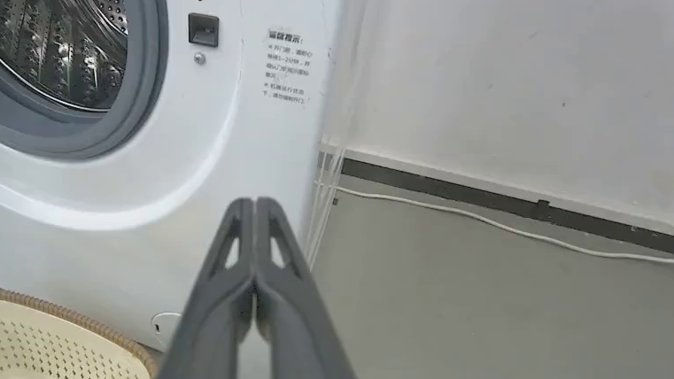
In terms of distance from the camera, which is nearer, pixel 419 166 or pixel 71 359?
pixel 71 359

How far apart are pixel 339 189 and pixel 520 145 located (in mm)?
343

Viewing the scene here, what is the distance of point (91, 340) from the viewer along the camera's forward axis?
45.1 cm

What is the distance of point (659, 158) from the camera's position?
0.85 metres

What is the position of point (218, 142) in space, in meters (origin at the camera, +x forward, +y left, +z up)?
(0.340, 0.096, 0.039)

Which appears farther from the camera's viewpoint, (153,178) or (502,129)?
(502,129)

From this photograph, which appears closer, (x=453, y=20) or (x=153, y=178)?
(x=153, y=178)

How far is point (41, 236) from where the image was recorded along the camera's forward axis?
0.46 m

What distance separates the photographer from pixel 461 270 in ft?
2.74

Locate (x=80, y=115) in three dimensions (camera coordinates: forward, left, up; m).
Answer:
(0.456, 0.297, 0.087)

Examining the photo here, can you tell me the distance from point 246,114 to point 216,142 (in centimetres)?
4.9

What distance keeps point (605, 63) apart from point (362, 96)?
38.3 cm

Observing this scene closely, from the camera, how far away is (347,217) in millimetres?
894

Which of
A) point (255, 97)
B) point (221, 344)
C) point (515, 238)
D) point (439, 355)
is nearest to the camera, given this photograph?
point (221, 344)

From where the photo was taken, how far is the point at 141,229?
1.343ft

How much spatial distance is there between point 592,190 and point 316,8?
81.3 centimetres

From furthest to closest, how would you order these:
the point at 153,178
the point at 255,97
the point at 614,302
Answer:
the point at 614,302 → the point at 153,178 → the point at 255,97

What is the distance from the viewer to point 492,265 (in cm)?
86.0

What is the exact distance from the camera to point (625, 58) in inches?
30.10

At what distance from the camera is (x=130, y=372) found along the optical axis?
451 millimetres

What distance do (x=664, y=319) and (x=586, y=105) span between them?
38.0cm

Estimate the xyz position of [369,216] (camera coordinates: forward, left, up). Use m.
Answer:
(0.908, -0.061, -0.054)

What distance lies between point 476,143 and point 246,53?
0.69m
